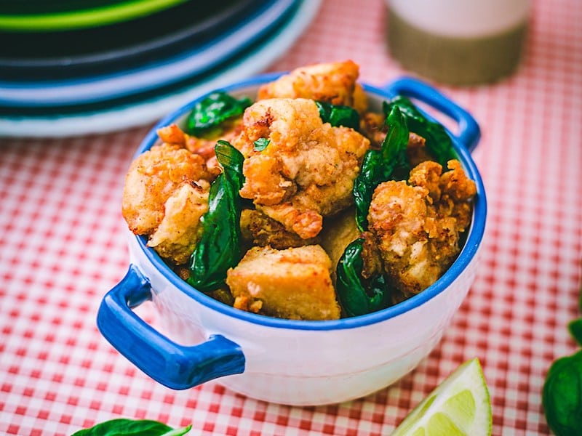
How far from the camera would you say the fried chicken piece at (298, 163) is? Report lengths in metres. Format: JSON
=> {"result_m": 0.411}
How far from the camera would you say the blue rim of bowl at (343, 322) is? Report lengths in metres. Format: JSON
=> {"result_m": 0.388}
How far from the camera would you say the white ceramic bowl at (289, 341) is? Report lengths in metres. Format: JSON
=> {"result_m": 0.392}
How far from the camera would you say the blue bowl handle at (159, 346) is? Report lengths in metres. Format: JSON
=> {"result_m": 0.388}
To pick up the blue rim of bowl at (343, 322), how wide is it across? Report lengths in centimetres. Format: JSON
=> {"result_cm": 12.1}
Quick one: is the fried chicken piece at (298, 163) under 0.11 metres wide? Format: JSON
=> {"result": true}
